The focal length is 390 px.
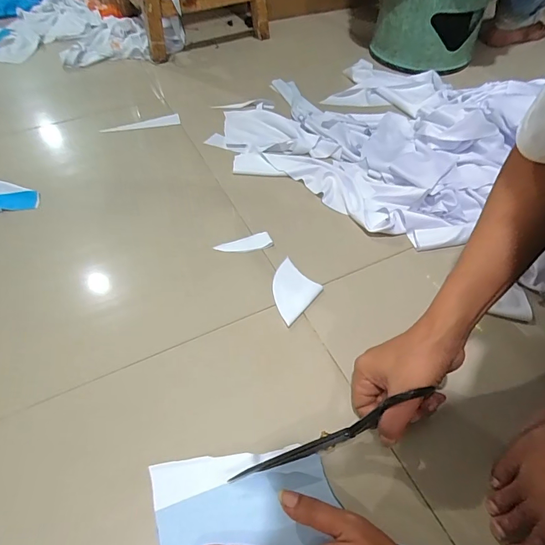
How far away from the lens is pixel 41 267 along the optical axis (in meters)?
0.619

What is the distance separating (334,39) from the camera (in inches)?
41.92

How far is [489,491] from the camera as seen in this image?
386 mm

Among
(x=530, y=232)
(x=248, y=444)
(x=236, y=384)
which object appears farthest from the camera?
(x=236, y=384)

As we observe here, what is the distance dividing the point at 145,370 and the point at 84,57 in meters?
0.832

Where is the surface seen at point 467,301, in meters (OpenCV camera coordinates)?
(0.187, 0.028, 0.370)

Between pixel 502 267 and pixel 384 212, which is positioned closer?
pixel 502 267

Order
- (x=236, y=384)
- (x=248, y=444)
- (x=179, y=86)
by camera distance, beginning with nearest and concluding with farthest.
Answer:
(x=248, y=444)
(x=236, y=384)
(x=179, y=86)

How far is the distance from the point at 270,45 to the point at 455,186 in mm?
670

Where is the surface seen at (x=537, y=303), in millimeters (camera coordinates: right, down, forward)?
(361, 42, 526)

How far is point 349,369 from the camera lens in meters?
0.468

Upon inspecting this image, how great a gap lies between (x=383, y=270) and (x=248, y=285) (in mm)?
200

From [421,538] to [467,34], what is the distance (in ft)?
3.276

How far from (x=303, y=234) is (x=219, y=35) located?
778mm

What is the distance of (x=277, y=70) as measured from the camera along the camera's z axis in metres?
0.988

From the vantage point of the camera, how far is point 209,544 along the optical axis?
13.97 inches

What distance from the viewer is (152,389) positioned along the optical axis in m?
0.441

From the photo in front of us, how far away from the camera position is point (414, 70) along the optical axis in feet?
3.031

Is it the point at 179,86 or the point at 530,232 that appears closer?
the point at 530,232

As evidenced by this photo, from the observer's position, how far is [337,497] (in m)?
0.384

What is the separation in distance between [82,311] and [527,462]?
619 millimetres

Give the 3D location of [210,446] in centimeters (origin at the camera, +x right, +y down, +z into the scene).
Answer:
(-6.5, 18.3, 40.5)

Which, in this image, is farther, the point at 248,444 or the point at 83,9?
the point at 83,9
